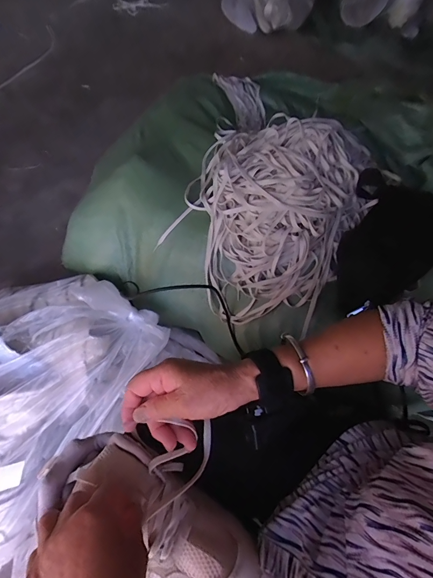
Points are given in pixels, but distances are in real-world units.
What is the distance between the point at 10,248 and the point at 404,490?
115.8cm

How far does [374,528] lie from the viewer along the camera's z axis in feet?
0.799

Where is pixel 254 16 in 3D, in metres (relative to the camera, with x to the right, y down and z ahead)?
(0.206, -1.463, 1.763)

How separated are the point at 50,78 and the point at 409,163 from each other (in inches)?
60.34

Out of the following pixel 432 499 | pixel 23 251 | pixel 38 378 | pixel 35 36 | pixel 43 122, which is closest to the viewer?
pixel 432 499

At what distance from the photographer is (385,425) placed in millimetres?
395

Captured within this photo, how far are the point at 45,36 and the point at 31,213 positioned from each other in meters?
1.394

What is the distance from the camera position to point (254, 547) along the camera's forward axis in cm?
32.7

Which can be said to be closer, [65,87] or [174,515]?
[174,515]

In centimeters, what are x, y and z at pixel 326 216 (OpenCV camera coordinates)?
(19.4, -12.8, 57.7)

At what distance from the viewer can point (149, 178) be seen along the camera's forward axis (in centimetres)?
67.6

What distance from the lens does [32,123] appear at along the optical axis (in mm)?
1352

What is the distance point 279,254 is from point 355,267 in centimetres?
15.9

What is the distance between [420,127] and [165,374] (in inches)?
35.34

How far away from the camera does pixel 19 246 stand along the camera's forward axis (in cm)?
104.5

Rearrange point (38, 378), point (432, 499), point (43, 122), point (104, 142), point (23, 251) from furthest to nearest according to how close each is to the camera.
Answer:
point (43, 122)
point (104, 142)
point (23, 251)
point (38, 378)
point (432, 499)

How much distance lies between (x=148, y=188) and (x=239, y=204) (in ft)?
0.686

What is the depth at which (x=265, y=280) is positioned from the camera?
0.568 metres

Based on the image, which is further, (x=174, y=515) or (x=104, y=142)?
(x=104, y=142)

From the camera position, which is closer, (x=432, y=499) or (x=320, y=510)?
(x=432, y=499)

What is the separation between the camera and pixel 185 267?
63.2cm

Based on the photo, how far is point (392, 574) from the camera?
0.218 m

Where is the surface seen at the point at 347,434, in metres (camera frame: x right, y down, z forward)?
(0.157, 0.174, 0.393)
